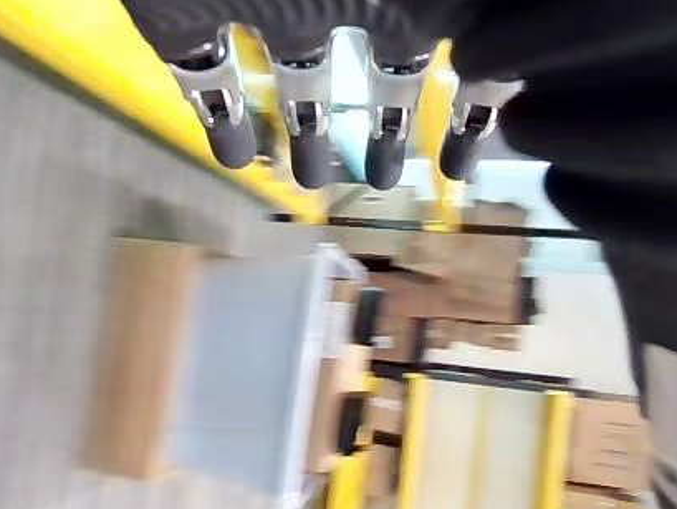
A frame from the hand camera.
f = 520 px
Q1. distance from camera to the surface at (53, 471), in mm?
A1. about 1007 mm

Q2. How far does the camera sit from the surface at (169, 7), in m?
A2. about 0.098 m

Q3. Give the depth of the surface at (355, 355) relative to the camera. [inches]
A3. about 42.6 in

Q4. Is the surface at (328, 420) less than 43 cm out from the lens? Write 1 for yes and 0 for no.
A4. 0

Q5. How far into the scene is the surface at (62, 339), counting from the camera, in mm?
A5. about 1004 mm

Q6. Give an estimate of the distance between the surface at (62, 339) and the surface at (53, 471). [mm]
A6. about 269 mm

